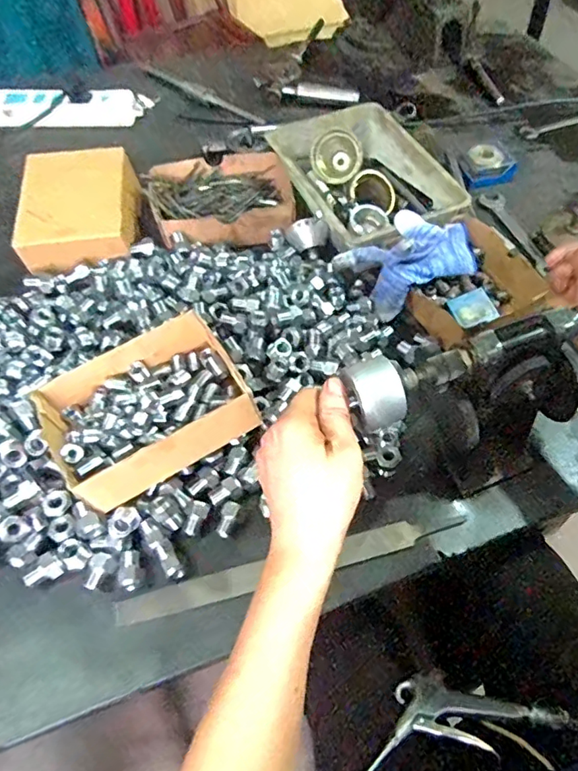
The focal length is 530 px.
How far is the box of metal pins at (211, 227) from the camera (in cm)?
67.8
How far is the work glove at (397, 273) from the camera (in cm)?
60.6
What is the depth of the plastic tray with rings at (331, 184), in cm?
68.9
